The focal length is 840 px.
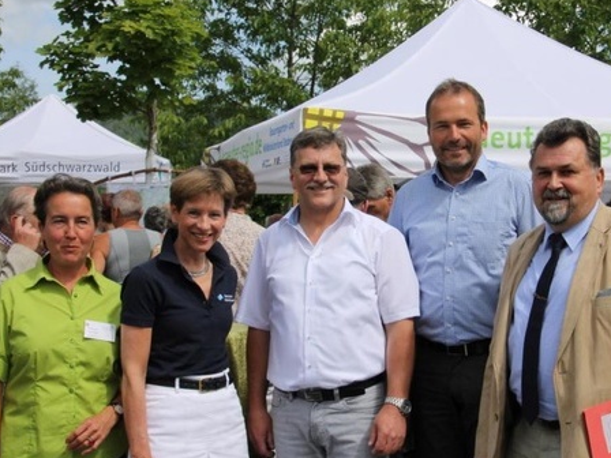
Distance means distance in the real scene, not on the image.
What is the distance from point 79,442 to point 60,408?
5.3 inches

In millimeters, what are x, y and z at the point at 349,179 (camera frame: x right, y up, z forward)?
(248, 278, 4664)

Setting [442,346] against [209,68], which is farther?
[209,68]

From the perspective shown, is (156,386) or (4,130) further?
(4,130)

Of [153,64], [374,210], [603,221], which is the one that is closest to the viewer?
[603,221]

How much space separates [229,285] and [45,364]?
27.7 inches

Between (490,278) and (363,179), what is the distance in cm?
175

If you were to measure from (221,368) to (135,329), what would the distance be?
14.6 inches

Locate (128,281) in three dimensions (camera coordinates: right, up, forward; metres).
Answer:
(-0.62, -0.19, 2.98)

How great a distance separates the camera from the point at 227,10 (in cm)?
1795

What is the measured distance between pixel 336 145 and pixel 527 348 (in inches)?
39.4

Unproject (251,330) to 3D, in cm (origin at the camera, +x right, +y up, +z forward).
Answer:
(-21, -39, 325)

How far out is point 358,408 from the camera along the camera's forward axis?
2975 millimetres

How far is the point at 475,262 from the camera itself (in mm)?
3156

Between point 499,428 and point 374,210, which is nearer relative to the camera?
point 499,428

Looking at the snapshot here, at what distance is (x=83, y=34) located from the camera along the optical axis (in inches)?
353

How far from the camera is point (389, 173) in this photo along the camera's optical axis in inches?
218

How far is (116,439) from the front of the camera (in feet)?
10.0

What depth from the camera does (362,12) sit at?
57.0 ft

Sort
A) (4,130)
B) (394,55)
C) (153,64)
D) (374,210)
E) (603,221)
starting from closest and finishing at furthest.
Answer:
(603,221), (374,210), (394,55), (153,64), (4,130)

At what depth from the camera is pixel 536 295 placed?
2.75 meters

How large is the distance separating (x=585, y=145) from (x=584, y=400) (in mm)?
838

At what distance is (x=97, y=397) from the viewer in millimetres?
2999
